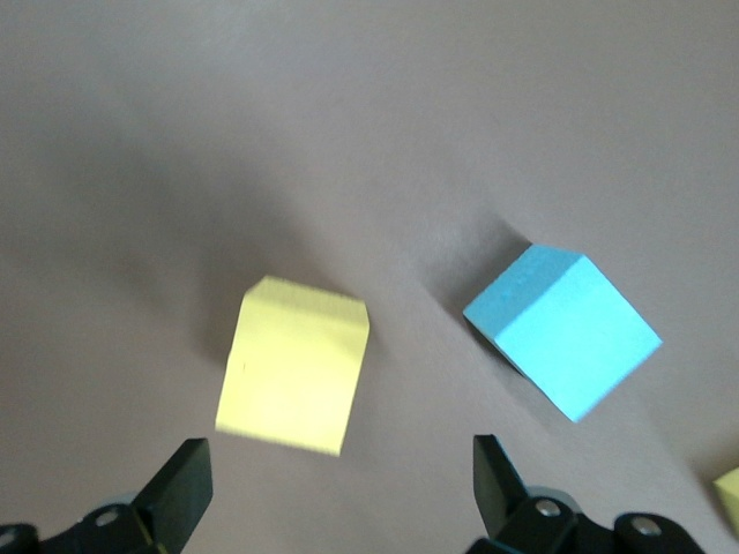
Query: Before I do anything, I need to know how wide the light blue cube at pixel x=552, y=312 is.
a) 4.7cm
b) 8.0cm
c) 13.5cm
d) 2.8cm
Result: b) 8.0cm
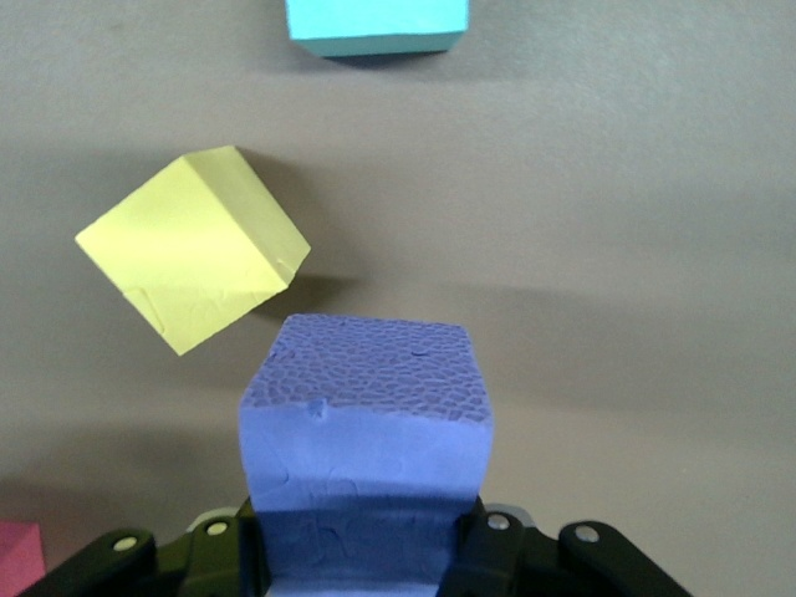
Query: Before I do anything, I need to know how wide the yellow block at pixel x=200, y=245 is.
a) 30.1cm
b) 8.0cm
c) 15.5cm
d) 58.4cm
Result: b) 8.0cm
